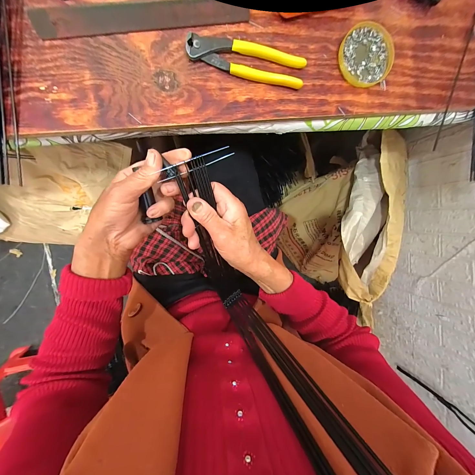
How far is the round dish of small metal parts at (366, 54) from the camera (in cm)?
32.7
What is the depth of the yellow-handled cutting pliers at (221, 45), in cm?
30.0
